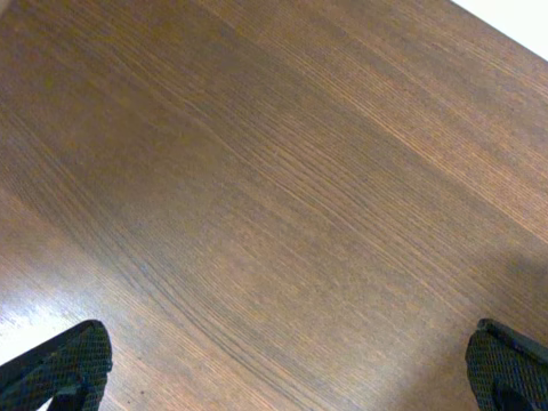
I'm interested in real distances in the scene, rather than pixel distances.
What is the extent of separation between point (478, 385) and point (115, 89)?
16.44 inches

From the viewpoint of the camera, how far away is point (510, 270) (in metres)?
0.34

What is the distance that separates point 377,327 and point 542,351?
29.7 cm

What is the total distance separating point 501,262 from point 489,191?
0.227ft

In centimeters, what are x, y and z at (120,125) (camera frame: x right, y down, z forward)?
(-16.0, -8.4, 39.8)

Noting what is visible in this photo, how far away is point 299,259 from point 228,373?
0.13 meters

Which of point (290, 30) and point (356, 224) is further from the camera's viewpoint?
point (290, 30)

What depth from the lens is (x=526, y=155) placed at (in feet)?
1.13

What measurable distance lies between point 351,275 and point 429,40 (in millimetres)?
250

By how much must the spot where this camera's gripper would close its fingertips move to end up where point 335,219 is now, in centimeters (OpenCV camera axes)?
(5.6, -2.0, 26.8)

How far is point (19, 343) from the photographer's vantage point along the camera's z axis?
39.3 cm

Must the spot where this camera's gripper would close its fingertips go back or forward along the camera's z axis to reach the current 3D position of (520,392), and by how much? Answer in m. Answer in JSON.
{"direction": "back", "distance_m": 0.022}

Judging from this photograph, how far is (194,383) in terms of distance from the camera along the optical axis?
368mm

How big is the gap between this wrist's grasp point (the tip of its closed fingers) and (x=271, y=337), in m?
0.28

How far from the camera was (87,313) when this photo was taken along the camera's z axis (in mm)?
387

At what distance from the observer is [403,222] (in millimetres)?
355

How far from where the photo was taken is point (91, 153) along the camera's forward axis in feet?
1.31

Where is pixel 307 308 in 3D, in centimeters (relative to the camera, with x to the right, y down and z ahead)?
(3.3, 10.1, 36.0)

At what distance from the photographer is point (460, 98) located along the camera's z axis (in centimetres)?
35.7

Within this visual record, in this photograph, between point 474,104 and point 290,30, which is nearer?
point 474,104

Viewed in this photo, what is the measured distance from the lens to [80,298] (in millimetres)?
389

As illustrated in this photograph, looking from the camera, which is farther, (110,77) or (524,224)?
(110,77)

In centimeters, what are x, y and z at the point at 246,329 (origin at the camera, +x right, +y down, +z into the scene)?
(-2.7, 12.2, 36.5)

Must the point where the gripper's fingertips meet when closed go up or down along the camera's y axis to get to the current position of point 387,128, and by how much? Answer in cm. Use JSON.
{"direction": "up", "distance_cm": 11.1}

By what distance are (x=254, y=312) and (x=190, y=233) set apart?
0.10 m
